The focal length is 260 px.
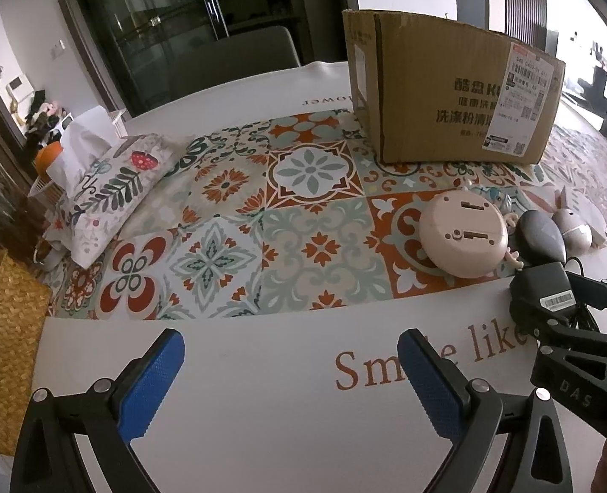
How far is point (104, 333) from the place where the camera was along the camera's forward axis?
0.18m

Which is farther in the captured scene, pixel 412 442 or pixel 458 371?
pixel 412 442

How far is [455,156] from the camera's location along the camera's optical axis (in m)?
0.23

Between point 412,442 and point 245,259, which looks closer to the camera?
point 412,442

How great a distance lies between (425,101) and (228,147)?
0.821ft

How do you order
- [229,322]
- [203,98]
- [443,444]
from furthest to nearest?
1. [203,98]
2. [229,322]
3. [443,444]

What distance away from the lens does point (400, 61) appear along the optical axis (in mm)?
157

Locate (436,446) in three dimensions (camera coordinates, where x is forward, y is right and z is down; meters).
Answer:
(0.108, 0.084, 0.120)

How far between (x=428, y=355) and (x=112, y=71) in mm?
1957

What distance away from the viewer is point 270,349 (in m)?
0.16

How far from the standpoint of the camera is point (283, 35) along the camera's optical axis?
509mm

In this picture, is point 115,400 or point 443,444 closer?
point 115,400

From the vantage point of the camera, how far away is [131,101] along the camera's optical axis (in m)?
1.26

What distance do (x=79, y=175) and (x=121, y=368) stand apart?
230 millimetres

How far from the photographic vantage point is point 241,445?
12.6cm

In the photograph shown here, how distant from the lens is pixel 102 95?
42.52 inches

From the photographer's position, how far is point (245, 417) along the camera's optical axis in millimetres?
137

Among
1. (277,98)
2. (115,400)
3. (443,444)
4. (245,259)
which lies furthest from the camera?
(277,98)

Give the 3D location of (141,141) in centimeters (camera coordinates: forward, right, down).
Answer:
(27.4, -21.0, -14.1)

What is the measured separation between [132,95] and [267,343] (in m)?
1.86

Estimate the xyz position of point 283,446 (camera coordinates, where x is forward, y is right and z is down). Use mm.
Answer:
(124, -10, 120)

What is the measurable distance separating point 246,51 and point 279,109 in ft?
1.15

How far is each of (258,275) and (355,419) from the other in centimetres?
12.5
